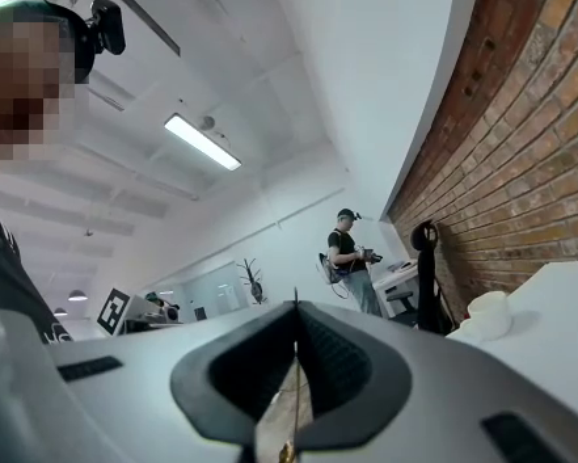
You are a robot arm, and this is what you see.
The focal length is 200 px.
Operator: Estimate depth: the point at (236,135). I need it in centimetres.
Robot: 256.0
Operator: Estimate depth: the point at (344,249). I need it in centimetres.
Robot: 230.6
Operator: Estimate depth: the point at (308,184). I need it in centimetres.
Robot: 323.5
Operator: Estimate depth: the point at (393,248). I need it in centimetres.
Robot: 259.9
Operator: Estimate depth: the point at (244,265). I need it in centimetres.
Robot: 345.6
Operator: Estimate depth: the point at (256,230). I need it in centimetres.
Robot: 344.5
